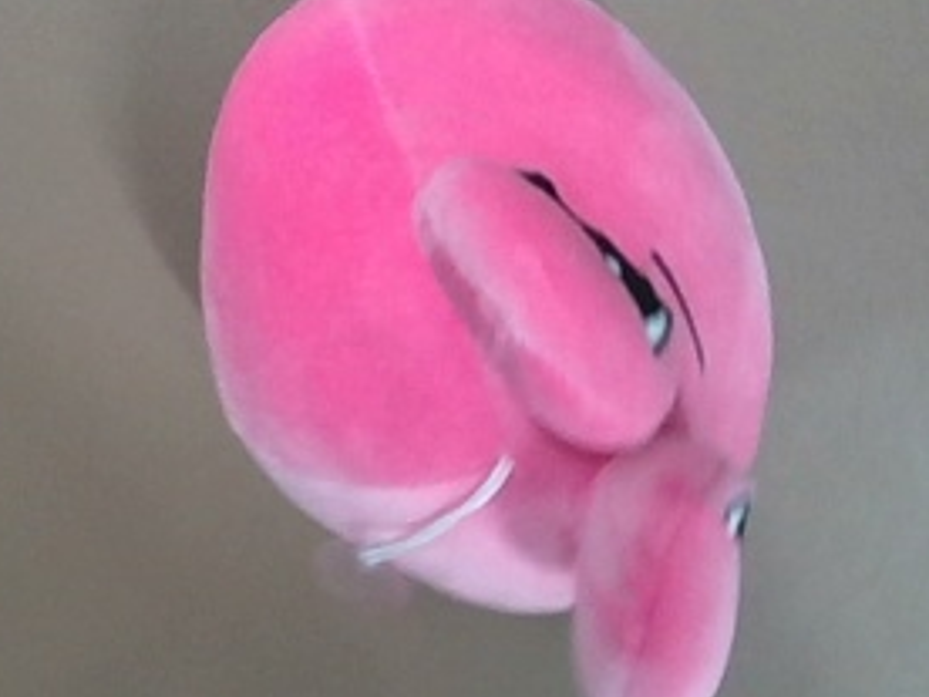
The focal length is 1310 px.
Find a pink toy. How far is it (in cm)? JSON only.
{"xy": [486, 284], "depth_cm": 23.7}
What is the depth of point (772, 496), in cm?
43.3
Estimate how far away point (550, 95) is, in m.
0.29
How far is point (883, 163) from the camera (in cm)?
39.6
